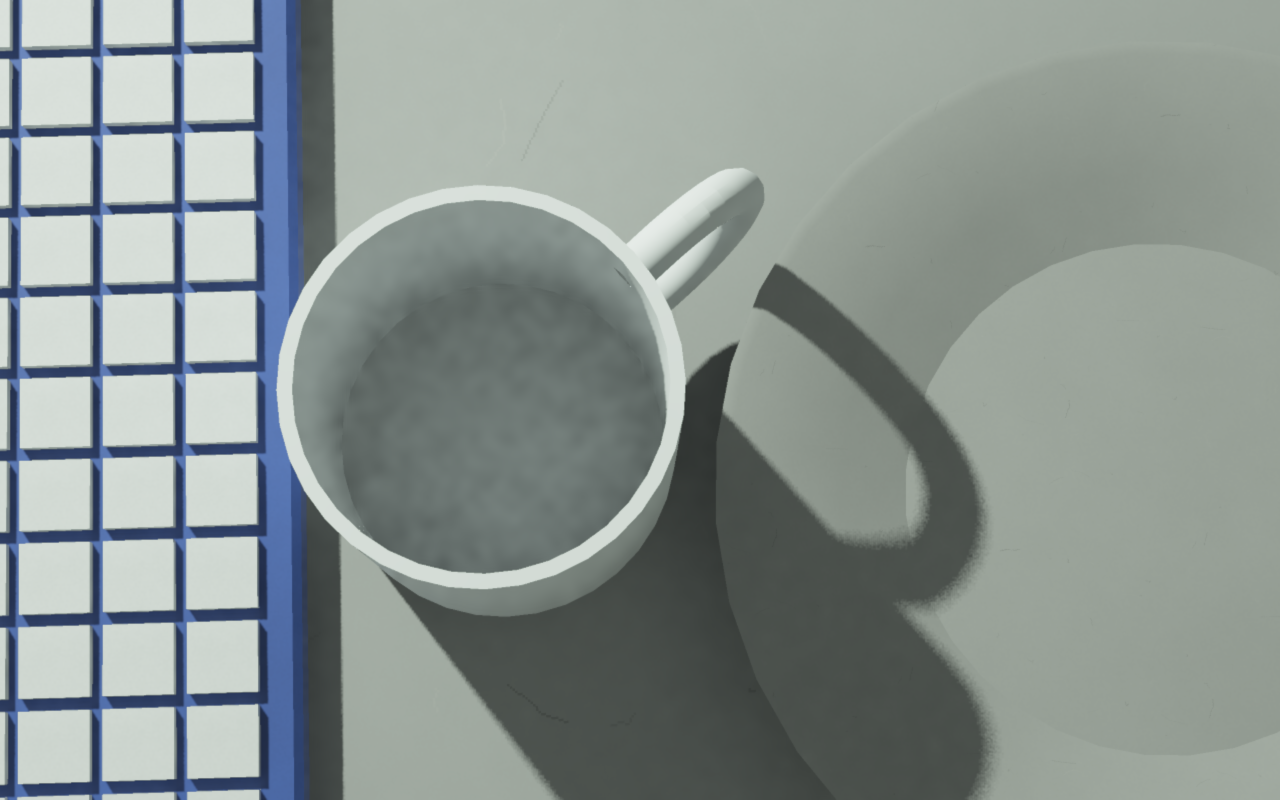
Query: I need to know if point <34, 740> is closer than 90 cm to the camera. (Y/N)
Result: Y
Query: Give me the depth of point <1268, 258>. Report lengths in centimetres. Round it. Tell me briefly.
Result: About 58 cm from the camera.
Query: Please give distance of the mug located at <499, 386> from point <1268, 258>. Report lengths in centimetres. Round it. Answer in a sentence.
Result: They're about 18 cm apart.
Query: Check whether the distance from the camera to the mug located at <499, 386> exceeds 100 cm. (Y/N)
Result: N
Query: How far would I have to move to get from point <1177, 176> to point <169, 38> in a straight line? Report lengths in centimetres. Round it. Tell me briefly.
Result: Somewhere around 24 cm.
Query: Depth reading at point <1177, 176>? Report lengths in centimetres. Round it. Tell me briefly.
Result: Around 58 cm.
